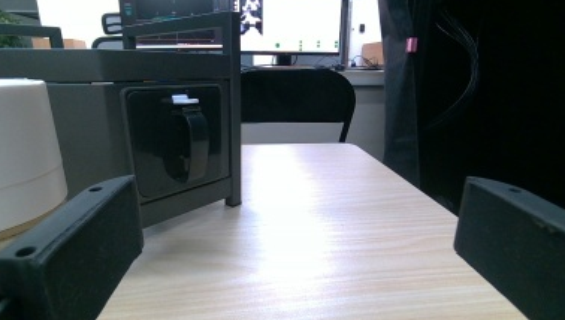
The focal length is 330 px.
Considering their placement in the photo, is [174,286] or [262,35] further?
[262,35]

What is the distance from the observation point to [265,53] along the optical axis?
6.087 feet

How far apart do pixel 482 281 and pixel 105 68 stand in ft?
0.711

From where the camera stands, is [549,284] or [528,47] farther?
[528,47]

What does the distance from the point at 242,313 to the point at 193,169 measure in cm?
8.1

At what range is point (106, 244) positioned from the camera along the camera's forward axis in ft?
0.242

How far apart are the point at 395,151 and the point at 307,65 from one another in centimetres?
85.6

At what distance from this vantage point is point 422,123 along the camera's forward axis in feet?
4.374

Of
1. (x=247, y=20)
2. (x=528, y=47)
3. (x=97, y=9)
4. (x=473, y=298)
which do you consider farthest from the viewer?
(x=97, y=9)

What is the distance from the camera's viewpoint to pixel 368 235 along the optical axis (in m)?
0.214

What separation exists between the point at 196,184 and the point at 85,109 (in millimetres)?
79

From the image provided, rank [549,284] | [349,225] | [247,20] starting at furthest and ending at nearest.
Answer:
[247,20] > [349,225] > [549,284]

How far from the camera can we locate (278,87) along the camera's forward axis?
3.112ft

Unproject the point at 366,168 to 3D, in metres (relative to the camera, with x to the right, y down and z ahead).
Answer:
(0.093, 0.009, 0.363)

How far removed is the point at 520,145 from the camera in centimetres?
122.9

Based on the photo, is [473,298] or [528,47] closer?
[473,298]

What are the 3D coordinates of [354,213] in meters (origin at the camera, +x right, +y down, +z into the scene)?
(0.054, 0.040, 0.248)

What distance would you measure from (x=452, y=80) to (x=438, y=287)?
1347 millimetres

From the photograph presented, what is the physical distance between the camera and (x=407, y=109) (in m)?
1.319

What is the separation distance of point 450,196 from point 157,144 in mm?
1452

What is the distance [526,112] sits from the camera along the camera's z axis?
1.199m

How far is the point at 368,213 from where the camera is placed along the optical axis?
0.814ft

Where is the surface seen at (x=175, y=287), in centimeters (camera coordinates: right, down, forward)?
(-5.3, 6.3, 15.8)
